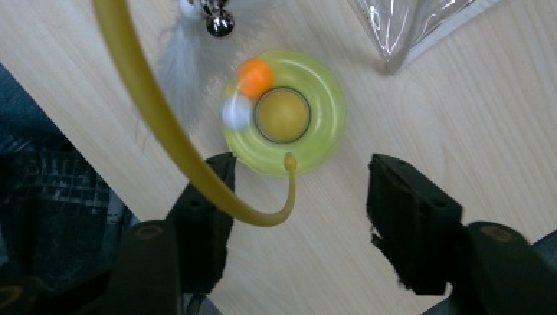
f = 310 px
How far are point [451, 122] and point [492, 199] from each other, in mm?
Estimated: 91 millimetres.
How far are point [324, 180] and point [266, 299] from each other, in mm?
Estimated: 133 millimetres.
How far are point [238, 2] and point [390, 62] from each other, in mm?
Estimated: 132 millimetres.
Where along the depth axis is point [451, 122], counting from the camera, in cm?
Approximately 28 centimetres.
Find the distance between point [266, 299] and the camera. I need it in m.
Roughly 0.31 metres.
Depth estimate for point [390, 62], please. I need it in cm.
Roughly 26 centimetres from the viewpoint.
